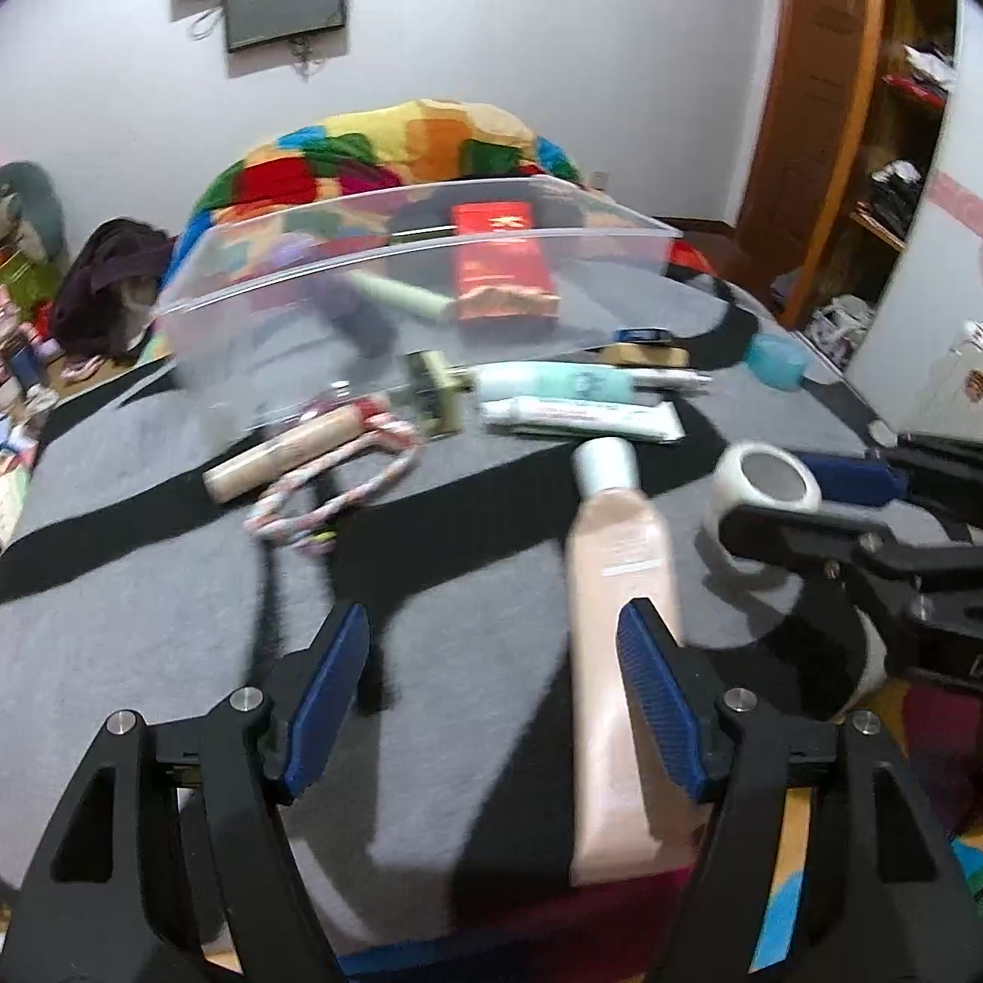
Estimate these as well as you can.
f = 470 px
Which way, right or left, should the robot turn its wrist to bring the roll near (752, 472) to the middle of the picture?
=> right
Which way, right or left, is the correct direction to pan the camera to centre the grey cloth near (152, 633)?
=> left
